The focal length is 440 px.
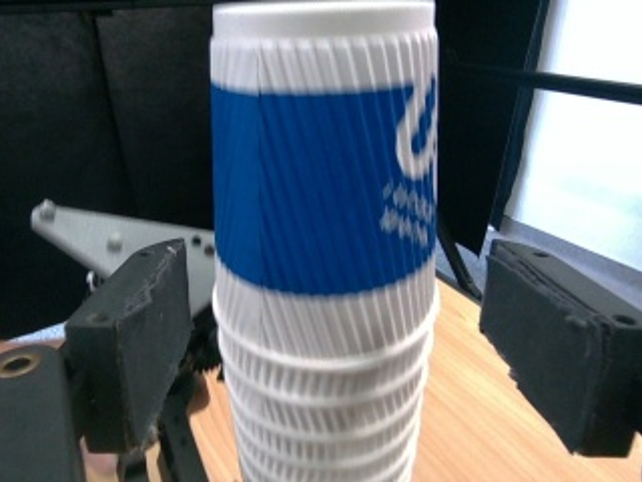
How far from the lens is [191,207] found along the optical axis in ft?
4.43

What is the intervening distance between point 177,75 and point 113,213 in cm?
43.3

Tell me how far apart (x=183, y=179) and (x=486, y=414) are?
3.564ft

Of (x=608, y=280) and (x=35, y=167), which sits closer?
(x=35, y=167)

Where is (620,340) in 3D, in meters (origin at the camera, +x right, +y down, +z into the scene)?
(0.045, 0.015, 0.067)

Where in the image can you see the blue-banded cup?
(322, 185)

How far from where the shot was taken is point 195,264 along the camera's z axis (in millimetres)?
194

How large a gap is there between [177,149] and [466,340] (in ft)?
3.27

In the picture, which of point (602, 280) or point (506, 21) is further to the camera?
point (602, 280)

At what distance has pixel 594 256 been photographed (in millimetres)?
1712

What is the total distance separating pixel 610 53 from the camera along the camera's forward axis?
4.723 ft

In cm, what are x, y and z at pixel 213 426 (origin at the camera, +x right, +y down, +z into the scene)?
(-11.2, 19.3, 44.8)

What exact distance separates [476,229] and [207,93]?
966 mm

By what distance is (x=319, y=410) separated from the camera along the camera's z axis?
0.11 meters

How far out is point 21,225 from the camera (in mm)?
1089

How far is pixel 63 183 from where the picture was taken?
111.2 centimetres

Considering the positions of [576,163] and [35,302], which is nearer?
[35,302]

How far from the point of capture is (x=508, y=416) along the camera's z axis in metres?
0.46
